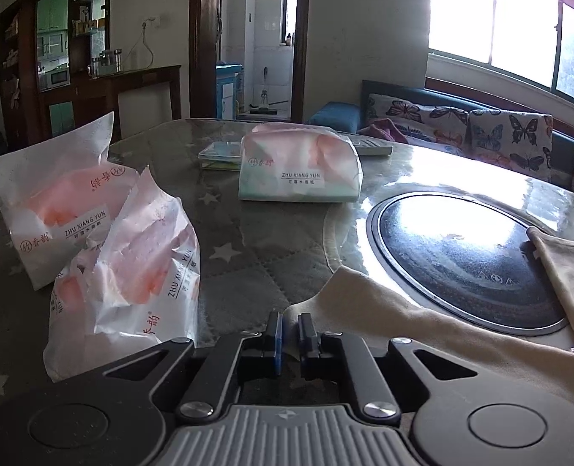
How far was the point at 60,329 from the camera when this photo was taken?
129mm

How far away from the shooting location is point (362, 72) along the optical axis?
5.749 feet

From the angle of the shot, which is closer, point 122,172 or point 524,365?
point 524,365

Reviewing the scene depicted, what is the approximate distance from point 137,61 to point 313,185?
2.504 metres

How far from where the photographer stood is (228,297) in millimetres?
203

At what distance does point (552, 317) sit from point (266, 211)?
28.7 cm

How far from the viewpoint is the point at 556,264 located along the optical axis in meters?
0.241

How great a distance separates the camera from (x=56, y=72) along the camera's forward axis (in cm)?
295.8

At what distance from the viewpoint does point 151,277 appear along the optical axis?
0.158 m

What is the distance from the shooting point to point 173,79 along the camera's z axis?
201.7 cm

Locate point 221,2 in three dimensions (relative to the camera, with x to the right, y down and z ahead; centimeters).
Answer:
(-84.9, -301.6, 322.2)

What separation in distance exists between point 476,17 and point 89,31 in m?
3.493

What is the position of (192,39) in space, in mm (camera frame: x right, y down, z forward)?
(-679, -1404, 1882)

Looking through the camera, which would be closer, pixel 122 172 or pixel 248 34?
pixel 122 172

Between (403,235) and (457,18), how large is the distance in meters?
2.756

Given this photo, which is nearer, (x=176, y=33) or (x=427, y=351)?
(x=427, y=351)

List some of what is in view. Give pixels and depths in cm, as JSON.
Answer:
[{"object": "crinkly tissue packs", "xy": [126, 259], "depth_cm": 14.5}, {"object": "glossy black round plate", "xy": [456, 255], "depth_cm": 26.1}, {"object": "quilted table", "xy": [253, 242], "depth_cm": 26.0}]

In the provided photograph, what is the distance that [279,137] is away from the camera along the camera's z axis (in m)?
0.305
